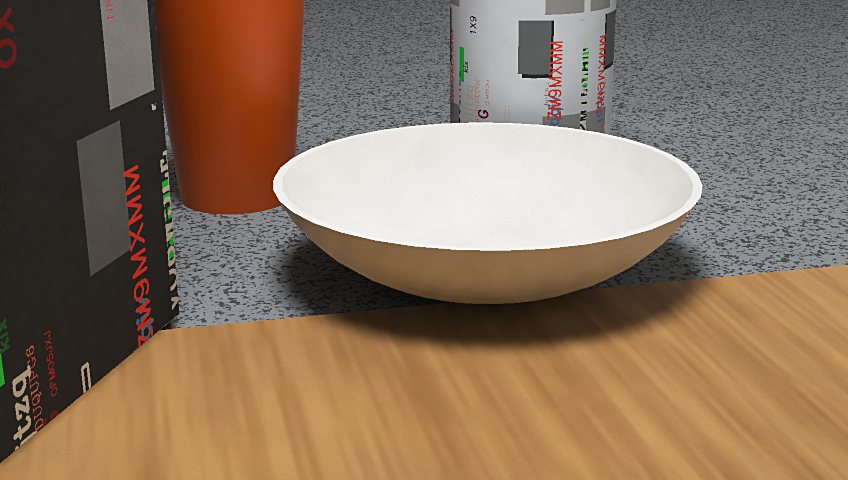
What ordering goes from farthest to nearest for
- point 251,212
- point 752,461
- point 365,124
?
point 365,124, point 251,212, point 752,461

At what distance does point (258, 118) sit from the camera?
0.494m

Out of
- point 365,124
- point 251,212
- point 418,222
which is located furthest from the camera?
point 365,124

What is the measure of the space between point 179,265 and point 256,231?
0.141 feet

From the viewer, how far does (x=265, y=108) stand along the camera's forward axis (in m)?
0.494

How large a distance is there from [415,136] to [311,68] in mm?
286

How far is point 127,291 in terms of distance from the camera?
37.1cm

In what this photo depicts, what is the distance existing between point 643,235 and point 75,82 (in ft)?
0.558

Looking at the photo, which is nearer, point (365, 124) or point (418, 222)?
point (418, 222)

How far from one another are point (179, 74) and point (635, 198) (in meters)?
0.180

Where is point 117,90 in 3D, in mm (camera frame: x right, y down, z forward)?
(-86, -42, 355)

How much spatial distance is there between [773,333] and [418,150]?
16.4cm

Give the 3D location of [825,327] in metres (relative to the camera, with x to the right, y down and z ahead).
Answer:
(0.125, 0.027, 0.393)

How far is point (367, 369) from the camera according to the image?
0.367m

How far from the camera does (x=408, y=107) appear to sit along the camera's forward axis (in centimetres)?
67.2

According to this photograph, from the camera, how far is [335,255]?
15.69 inches

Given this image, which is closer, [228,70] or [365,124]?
[228,70]

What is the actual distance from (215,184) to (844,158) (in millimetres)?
285

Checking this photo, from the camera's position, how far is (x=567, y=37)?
49.6 cm

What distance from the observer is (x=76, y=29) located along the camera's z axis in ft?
1.089

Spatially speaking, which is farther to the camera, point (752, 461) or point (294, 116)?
point (294, 116)

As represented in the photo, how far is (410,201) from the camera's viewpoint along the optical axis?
18.91 inches

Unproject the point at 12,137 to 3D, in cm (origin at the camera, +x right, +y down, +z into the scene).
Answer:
(-10.1, -2.5, 30.9)
